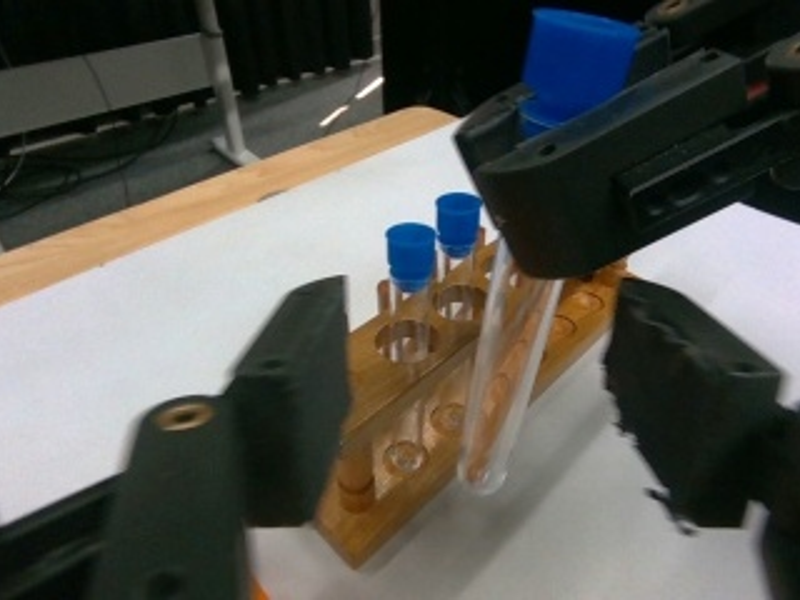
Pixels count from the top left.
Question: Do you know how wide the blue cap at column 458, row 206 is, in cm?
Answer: 1.4 centimetres, roughly.

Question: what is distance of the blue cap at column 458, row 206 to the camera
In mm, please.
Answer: About 190 millimetres.

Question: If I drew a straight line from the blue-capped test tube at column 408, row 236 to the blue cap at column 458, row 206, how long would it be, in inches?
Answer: Roughly 1.0 inches.

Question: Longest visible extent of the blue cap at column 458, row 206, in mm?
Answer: My estimate is 22 millimetres.

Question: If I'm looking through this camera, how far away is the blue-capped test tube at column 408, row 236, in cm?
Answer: 17.7 centimetres.

